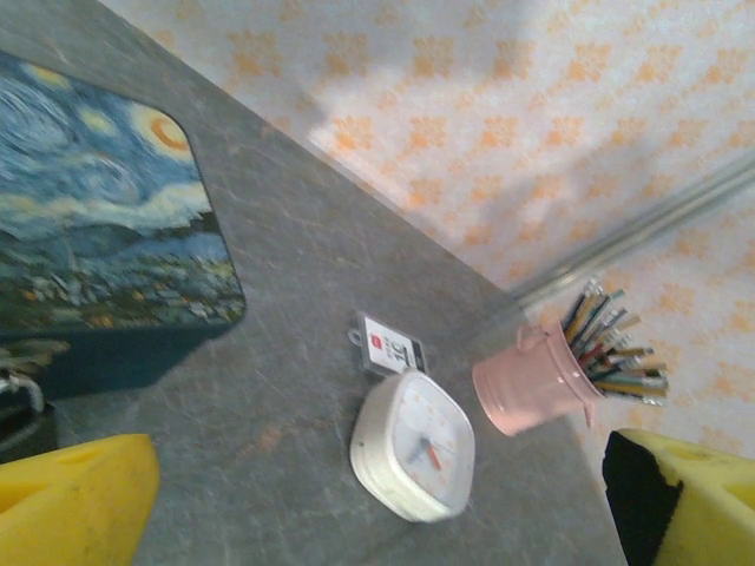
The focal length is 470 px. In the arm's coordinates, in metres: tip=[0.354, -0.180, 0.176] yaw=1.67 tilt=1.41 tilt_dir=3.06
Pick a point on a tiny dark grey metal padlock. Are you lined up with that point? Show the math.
Tiny dark grey metal padlock: at (21, 419)
Spot straight below the gripper: below the picture
Error right in the picture ≈ -0.045 m
Error up in the picture ≈ 0.046 m
Picture right, in the arm's axes = (cos(yaw), sin(yaw)) = (cos(1.67), sin(1.67)) = (-0.099, 0.995)
Picture up, in the arm's axes = (-sin(yaw), cos(yaw)) = (-0.995, -0.099)
Move = error right · picture right + error up · picture up = -0.045 · (-0.099, 0.995) + 0.046 · (-0.995, -0.099) = (-0.041, -0.049) m
Target = tip + move = (0.354, -0.180) + (-0.041, -0.049) = (0.313, -0.229) m
Length of the move = √((-0.041)² + (-0.049)²) = 0.064 m
Lined up (within 0.02 m)? 0.064 ≥ 0.02, so no
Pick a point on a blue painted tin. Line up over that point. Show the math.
Blue painted tin: at (94, 212)
Spot straight below the gripper: below the picture
Error right in the picture ≈ -0.070 m
Error up in the picture ≈ 0.104 m
Picture right, in the arm's axes = (cos(yaw), sin(yaw)) = (cos(1.67), sin(1.67)) = (-0.099, 0.995)
Picture up, in the arm's axes = (-sin(yaw), cos(yaw)) = (-0.995, -0.099)
Move = error right · picture right + error up · picture up = -0.070 · (-0.099, 0.995) + 0.104 · (-0.995, -0.099) = (-0.097, -0.080) m
Target = tip + move = (0.354, -0.180) + (-0.097, -0.080) = (0.257, -0.260) m
Length of the move = √((-0.097)² + (-0.080)²) = 0.126 m
Already lined up (within 0.02 m)? 0.126 ≥ 0.02, so no
